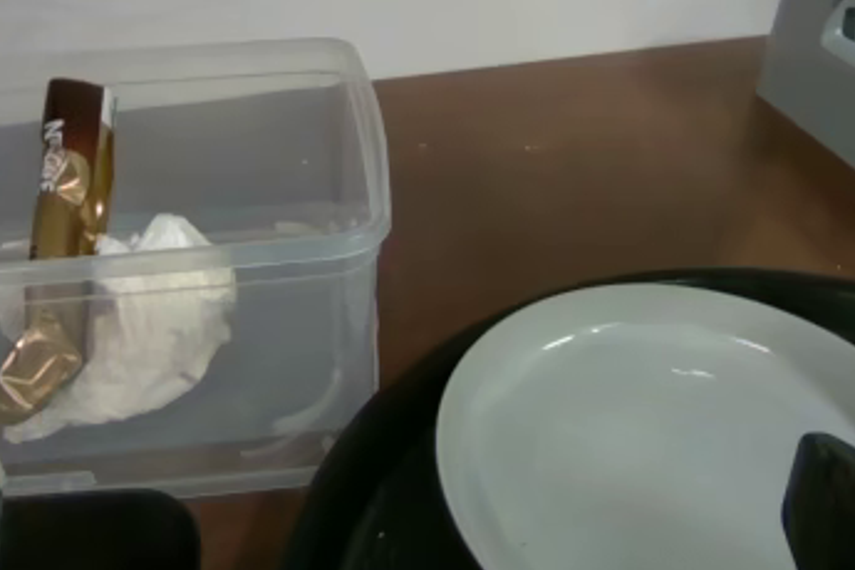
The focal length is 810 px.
Measured along the approach axis, the fingertips are short of the plate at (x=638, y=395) by 19.1 cm.
The plate lies to the gripper's right.
